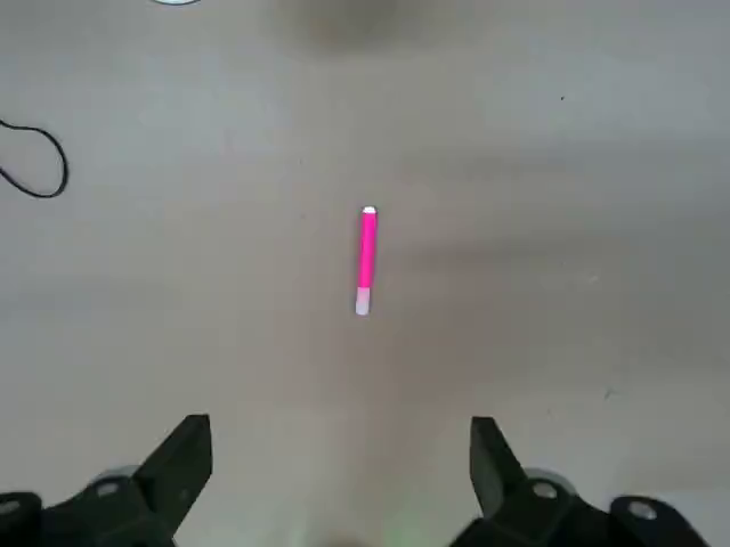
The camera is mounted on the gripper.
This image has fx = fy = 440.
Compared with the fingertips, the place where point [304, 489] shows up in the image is lower.
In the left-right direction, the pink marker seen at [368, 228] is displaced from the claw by 0.4 cm right.
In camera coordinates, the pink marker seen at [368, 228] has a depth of 52.2 cm.
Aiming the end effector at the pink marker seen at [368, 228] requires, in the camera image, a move up.
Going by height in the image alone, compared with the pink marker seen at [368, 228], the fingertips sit lower.
